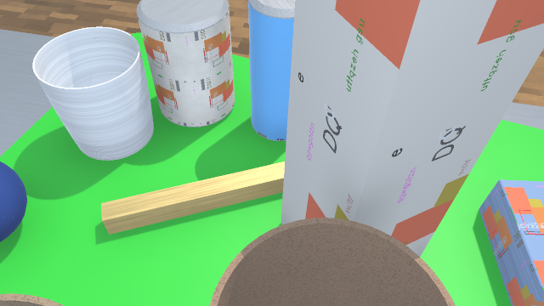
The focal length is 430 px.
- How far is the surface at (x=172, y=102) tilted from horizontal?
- Around 90 degrees.
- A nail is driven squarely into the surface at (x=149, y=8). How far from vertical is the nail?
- Around 0 degrees.
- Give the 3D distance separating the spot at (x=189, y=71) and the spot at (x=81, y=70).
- Around 10.7 cm.
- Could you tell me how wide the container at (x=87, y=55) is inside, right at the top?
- Around 7.8 cm.
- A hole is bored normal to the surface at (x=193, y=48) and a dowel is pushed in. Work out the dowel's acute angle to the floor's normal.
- Around 90 degrees.
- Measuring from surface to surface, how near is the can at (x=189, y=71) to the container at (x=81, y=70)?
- Around 0.6 cm.
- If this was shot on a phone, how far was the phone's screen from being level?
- Around 41 degrees.
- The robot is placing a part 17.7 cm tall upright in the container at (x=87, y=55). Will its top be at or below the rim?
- No.
